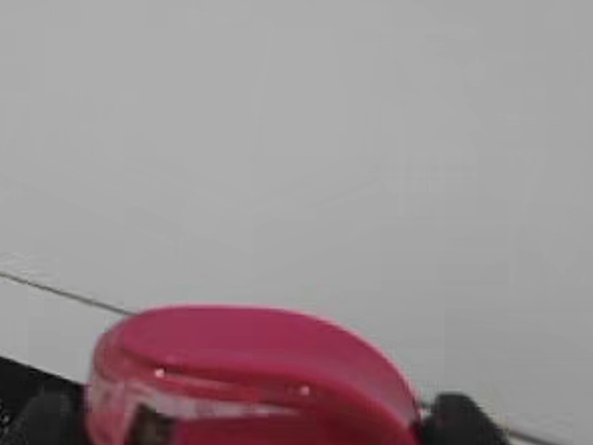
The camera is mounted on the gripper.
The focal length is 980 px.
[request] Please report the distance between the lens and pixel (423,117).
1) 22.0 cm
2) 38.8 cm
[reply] 2) 38.8 cm
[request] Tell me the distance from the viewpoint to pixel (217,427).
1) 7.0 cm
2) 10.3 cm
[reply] 2) 10.3 cm
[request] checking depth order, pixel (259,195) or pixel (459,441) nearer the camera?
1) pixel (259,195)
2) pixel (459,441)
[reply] 2) pixel (459,441)
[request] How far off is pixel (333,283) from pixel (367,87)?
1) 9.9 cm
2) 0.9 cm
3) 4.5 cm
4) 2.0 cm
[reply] 1) 9.9 cm
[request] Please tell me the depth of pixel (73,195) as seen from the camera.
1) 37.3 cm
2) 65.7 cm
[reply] 1) 37.3 cm
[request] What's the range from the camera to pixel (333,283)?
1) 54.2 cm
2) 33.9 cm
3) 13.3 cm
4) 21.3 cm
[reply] 2) 33.9 cm
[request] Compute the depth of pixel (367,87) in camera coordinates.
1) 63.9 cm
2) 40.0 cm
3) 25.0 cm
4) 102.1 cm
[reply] 2) 40.0 cm
